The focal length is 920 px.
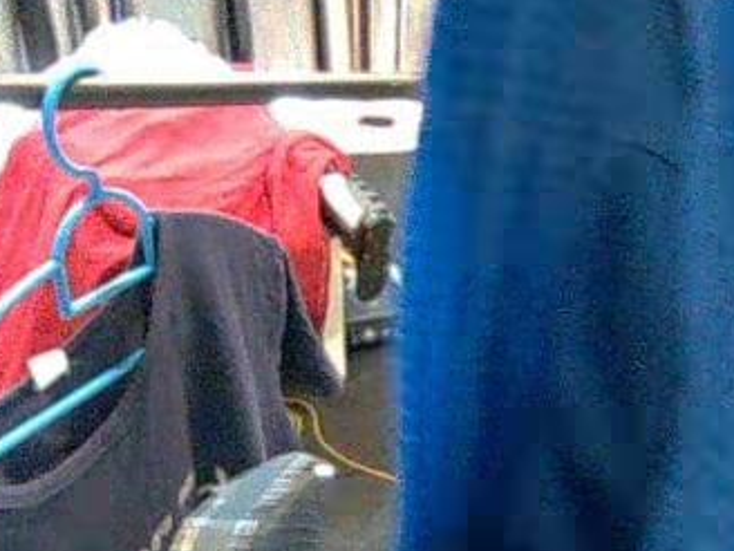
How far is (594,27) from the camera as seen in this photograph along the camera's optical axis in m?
0.110

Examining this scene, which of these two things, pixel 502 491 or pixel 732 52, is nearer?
pixel 732 52

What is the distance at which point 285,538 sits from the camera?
0.308 feet

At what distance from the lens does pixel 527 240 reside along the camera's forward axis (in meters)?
0.122

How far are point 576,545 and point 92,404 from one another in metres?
0.447

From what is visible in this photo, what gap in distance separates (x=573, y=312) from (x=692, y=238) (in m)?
0.028

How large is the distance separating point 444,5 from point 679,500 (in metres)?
0.070

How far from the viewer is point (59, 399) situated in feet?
1.703

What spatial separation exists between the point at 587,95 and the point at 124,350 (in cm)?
46.1

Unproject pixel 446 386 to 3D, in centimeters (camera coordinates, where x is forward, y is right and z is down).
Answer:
(12.8, 1.1, 1.6)

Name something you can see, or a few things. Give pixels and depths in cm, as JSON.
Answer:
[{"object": "navy T-shirt", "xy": [79, 442], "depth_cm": 52.3}, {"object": "blue cloth", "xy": [728, 397], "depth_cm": 9.0}]

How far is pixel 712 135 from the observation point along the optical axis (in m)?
0.089

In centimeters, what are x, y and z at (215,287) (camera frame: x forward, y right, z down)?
(54.8, -8.6, 0.8)

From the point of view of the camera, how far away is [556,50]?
114mm

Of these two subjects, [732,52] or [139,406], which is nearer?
[732,52]

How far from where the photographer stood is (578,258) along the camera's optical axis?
11.8 centimetres

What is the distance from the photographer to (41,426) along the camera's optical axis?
19.56 inches

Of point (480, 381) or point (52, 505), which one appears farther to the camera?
point (52, 505)
